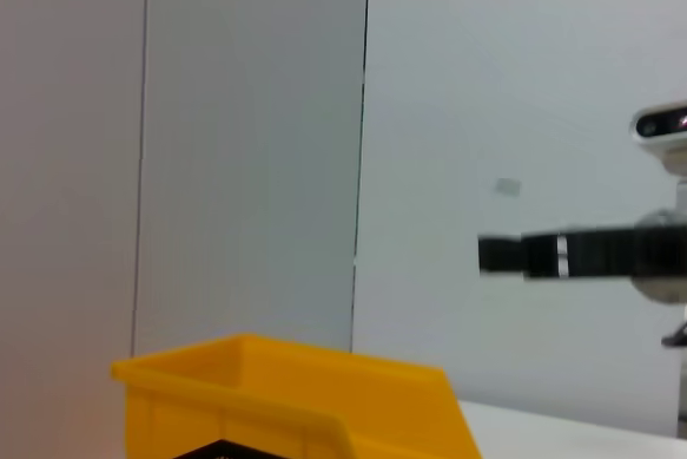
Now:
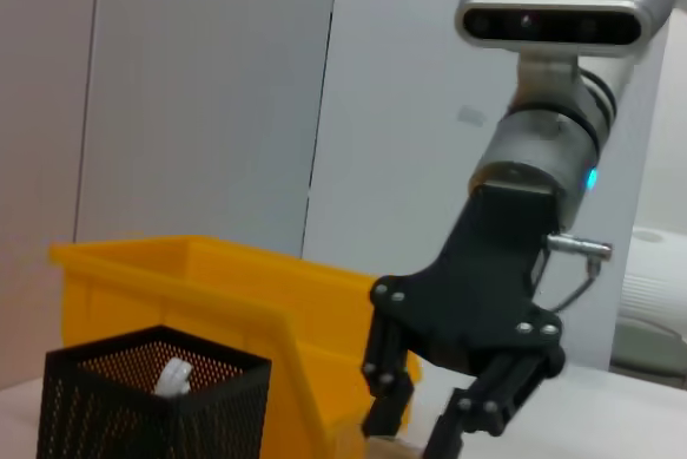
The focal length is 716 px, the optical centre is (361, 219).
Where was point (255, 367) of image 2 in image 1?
out of view
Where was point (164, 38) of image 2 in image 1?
[206, 148]
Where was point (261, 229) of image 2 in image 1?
[309, 318]
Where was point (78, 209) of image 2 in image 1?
[134, 320]
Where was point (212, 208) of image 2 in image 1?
[261, 303]
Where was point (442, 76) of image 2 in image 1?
[474, 152]
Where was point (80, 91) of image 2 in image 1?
[131, 208]
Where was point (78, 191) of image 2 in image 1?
[134, 303]
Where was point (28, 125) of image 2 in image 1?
[85, 246]
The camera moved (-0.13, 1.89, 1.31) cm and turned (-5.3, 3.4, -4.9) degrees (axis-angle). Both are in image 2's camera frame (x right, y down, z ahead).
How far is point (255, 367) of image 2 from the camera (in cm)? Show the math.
Same point in image 1: out of view, so can't triangulate
Estimated depth ≈ 34.6 cm
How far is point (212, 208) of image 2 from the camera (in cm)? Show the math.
Same point in image 1: (261, 303)
Lens distortion: small
Corrected for the turn = (261, 303) rotated by (5.3, -3.4, 4.9) degrees = (214, 226)
Shift in y = 226 - 208 = 18 px
Pixels from centre = 226 - 219 = 7 px
Depth = (focal length × move down - pixels from centre × move ahead) / shift = (716 × 1.89 - 7 × 1.31) / 18 = (1353.24 - 9.17) / 18 = 1344.07 / 18 = 74.7 cm
